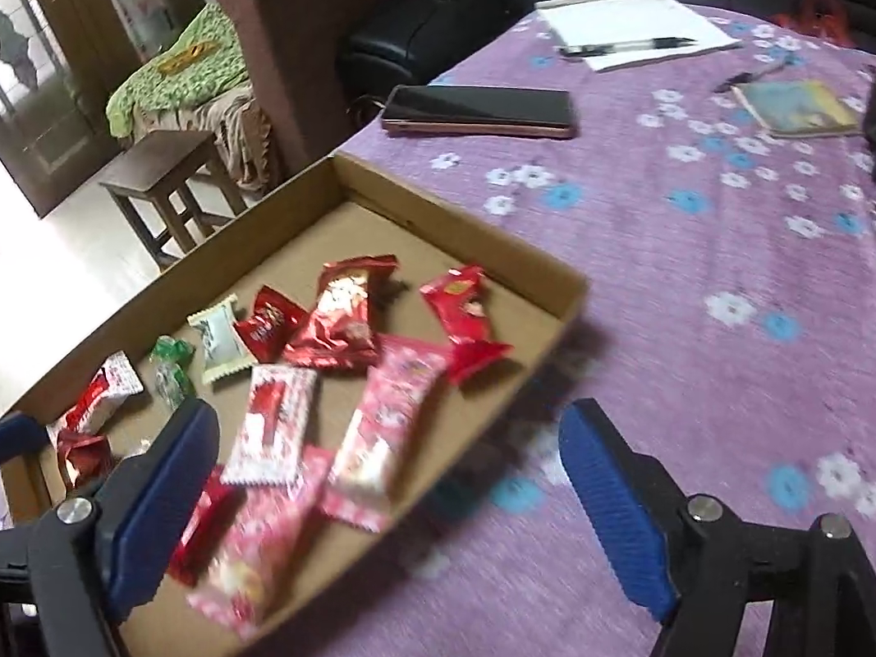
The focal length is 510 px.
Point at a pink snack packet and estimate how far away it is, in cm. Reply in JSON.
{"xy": [368, 460], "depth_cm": 20.7}
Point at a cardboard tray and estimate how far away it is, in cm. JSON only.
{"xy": [345, 208], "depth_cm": 35.8}
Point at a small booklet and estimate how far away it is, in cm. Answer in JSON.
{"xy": [787, 107], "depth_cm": 32.1}
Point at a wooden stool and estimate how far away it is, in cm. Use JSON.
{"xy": [158, 167], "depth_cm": 123.9}
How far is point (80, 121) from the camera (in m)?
2.56
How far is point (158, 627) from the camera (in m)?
0.18
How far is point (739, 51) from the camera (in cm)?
40.5
